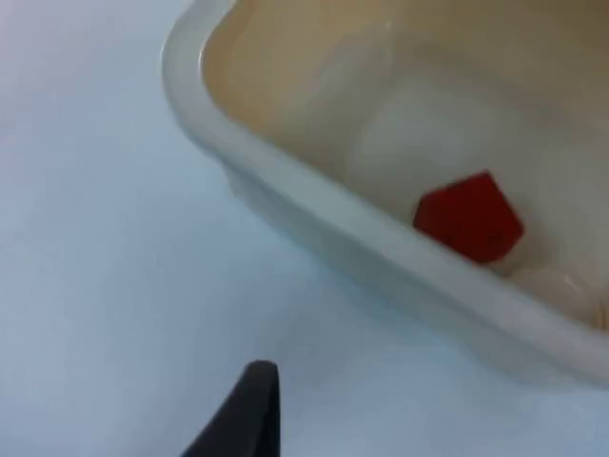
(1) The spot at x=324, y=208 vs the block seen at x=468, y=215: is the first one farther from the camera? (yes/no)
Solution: no
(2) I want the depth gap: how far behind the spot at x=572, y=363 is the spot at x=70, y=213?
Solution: around 198 millimetres
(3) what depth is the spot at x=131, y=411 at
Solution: around 403 millimetres
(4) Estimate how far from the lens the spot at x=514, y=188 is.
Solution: around 445 millimetres
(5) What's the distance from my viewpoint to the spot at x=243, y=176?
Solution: around 325 millimetres
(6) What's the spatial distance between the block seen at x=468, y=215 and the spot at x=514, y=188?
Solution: around 88 millimetres
